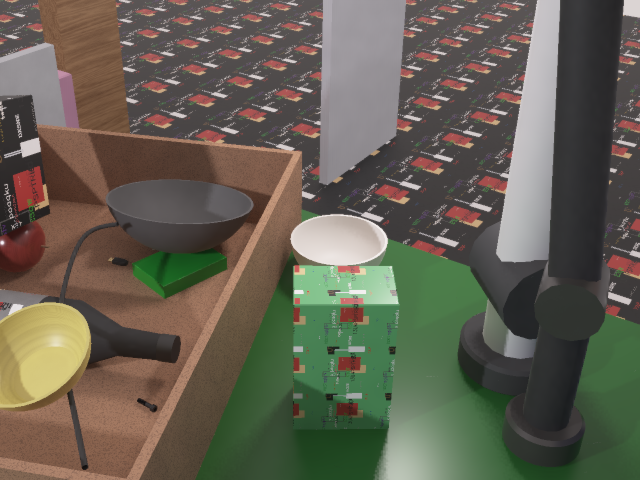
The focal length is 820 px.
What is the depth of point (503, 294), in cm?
82.8
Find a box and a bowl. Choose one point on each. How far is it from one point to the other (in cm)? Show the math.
Box: at (178, 270), depth ≈ 104.2 cm
Bowl: at (179, 208), depth ≈ 114.5 cm
Gap across the image ≈ 8.4 cm
Depth gap = 114.5 − 104.2 = 10.3 cm
Straight-line distance = √(gap across the image² + depth gap²) = √(8.4² + 10.3²) = 13.3 cm
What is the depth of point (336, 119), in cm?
287.7
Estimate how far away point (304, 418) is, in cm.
83.3
